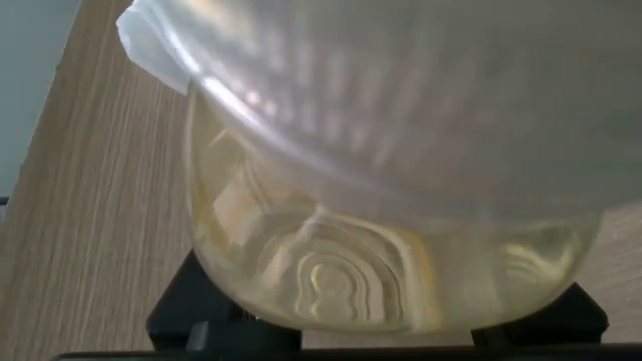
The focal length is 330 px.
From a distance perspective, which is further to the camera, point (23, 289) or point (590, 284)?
point (590, 284)

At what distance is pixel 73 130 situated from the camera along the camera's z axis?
0.872 ft

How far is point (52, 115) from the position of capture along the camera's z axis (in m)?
0.266

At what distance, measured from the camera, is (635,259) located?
250 millimetres

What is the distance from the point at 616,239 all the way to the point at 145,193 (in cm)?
38.0

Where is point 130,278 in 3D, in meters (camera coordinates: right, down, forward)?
(-0.131, 0.069, 0.224)

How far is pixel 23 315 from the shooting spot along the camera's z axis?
7.74 inches

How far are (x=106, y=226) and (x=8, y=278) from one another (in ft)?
0.195

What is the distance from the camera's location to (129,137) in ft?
0.914

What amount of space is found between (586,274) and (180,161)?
362mm

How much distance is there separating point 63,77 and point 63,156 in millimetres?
84

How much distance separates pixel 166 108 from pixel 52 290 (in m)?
0.171

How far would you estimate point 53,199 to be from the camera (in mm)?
236

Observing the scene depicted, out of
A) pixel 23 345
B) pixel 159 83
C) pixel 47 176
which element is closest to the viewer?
pixel 23 345

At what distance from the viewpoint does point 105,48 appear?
316mm

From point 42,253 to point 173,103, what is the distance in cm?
16.0

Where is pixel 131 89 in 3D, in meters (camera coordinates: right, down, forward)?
(-0.176, -0.083, 0.302)

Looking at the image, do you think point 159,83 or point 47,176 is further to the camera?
point 159,83

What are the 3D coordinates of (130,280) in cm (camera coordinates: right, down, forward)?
(-13.1, 7.0, 22.3)

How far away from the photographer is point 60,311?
0.666 ft

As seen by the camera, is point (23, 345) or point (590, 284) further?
point (590, 284)

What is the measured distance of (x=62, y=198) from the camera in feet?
0.780

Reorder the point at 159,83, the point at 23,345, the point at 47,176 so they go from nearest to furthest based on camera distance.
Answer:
the point at 23,345, the point at 47,176, the point at 159,83
